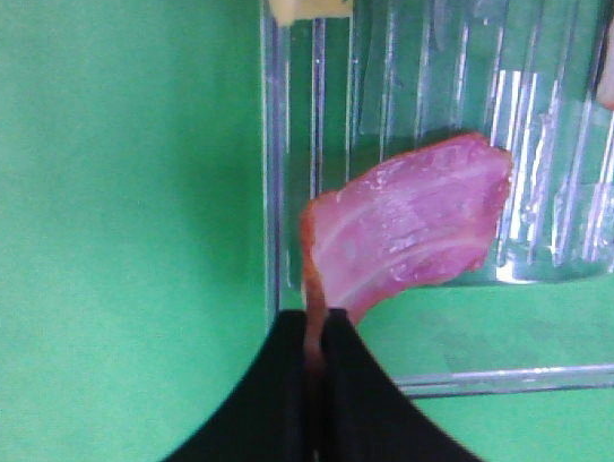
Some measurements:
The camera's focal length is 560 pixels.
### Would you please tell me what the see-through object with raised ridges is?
A clear plastic tray

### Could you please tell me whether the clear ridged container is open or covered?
The clear ridged container is open.

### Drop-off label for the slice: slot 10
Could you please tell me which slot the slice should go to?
Slot 10

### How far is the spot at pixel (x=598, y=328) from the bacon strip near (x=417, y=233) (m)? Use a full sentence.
Taking depth into account, the spot at pixel (x=598, y=328) and the bacon strip near (x=417, y=233) are 0.091 metres apart.

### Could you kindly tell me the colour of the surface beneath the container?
Green

